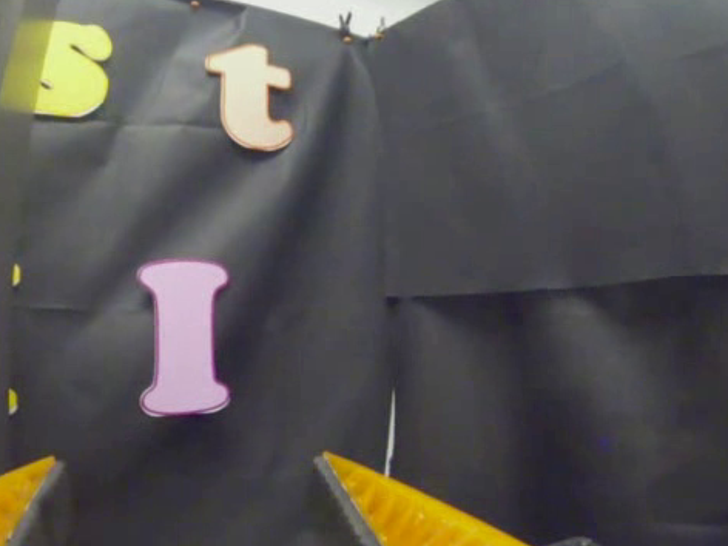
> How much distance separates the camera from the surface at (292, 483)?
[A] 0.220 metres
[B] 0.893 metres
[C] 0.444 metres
B
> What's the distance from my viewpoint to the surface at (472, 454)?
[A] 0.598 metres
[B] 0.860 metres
B
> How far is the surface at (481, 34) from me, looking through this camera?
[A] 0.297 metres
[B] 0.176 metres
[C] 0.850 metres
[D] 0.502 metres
C
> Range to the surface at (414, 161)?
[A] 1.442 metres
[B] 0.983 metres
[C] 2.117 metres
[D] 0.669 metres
B
